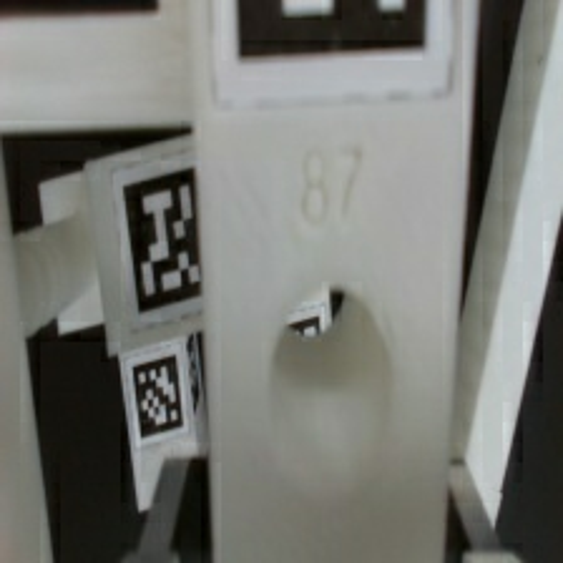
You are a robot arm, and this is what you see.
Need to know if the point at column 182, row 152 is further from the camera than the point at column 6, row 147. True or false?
false

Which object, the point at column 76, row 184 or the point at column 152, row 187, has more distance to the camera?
the point at column 76, row 184

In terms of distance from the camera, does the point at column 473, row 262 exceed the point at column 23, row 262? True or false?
true

